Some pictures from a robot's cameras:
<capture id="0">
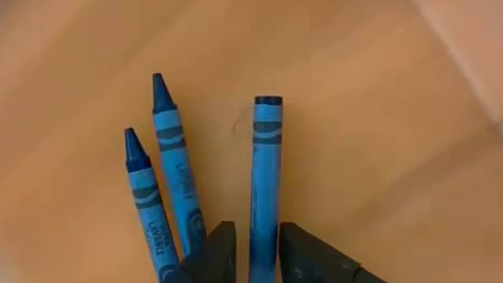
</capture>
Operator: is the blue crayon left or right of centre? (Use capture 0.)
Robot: left
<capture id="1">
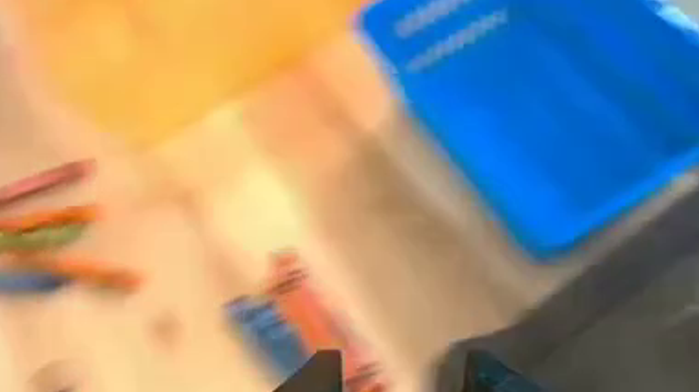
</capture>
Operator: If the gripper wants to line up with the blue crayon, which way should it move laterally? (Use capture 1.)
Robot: left
